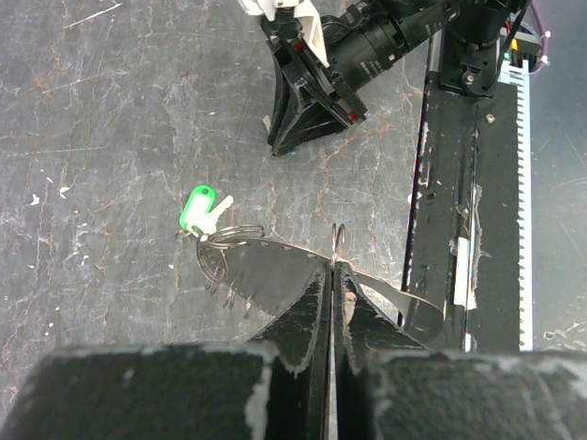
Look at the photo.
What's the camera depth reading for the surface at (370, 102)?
45.6 centimetres
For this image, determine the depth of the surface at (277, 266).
38.3 centimetres
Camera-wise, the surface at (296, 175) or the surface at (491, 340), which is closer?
the surface at (491, 340)
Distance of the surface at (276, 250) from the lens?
38.7 centimetres
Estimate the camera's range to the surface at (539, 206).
41.2 centimetres
